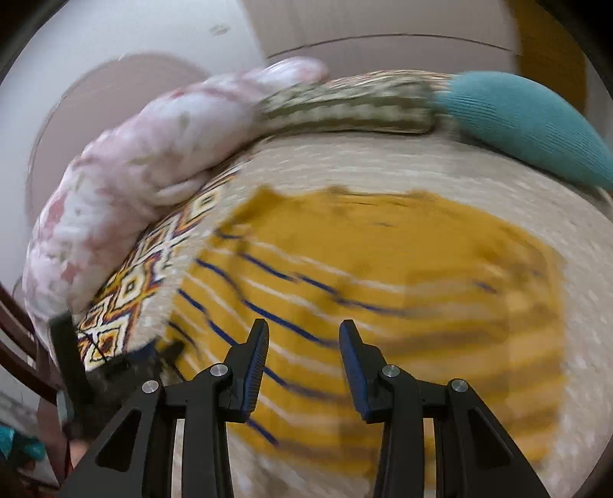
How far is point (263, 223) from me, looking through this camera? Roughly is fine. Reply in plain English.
Point (263, 223) sits 275 millimetres from the camera.

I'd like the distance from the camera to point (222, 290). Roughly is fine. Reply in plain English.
From where the picture was taken, point (222, 290) is about 226 millimetres away.

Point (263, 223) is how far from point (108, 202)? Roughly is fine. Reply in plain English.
The vector from point (108, 202) to point (263, 223) has a length of 364 millimetres.

